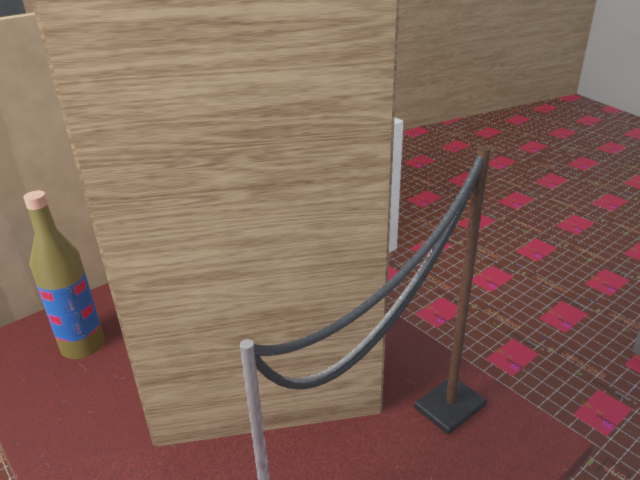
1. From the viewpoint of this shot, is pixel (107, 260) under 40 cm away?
no
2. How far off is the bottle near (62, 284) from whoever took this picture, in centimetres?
Roughly 92.9 cm.
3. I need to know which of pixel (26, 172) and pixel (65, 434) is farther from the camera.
Pixel (26, 172) is more distant.
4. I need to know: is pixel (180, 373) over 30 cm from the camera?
yes
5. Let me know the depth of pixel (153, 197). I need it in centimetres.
Approximately 64.2 cm.
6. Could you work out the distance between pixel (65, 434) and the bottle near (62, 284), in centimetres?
About 23.0 cm, straight-line.
